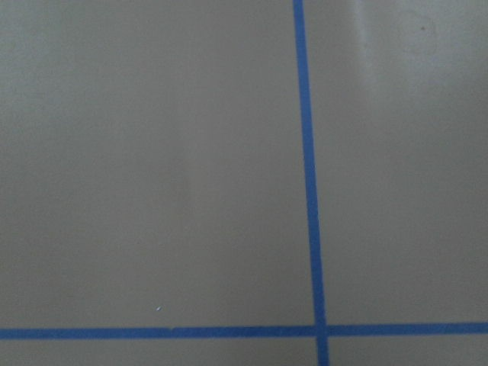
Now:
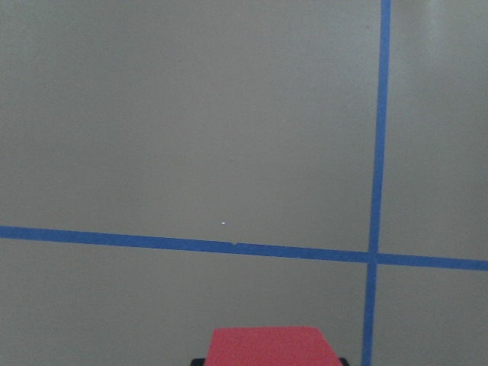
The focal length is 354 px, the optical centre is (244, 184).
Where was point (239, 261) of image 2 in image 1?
[177, 346]
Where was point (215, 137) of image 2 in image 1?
[143, 223]
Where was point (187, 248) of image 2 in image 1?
[127, 337]
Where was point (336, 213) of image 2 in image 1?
[275, 286]
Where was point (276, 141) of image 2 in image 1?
[204, 218]
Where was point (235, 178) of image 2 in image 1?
[166, 261]
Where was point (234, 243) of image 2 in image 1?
[171, 328]
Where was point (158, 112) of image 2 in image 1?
[89, 206]
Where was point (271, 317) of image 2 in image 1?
out of view
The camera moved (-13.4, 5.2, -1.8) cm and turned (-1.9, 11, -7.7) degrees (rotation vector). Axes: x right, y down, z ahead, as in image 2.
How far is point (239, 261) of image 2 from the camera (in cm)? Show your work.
Same point in image 1: (177, 346)
Lens distortion: small
Corrected for the turn = (177, 346) rotated by (1.9, -11, 7.7) degrees = (83, 326)
Shift in x = 83 - 239 = -156 px
Pixels from centre = 83 - 244 = -161 px
Depth = (focal length · move right - pixels from centre · move ahead) / shift = (354 · (-13.4) - (-161) · (-1.8)) / (-156) = (-4743.6 - 289.8) / (-156) = -5033.4 / (-156) = 32.3 cm
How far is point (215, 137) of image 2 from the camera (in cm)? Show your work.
Same point in image 1: (143, 223)
Lens distortion: small
Corrected for the turn = (143, 223) rotated by (1.9, -11, 7.7) degrees = (61, 194)
Shift in x = 61 - 215 = -154 px
Pixels from centre = 61 - 244 = -183 px
Depth = (focal length · move right - pixels from centre · move ahead) / shift = (354 · (-13.4) - (-183) · (-1.8)) / (-154) = (-4743.6 - 329.4) / (-154) = -5073 / (-154) = 32.9 cm
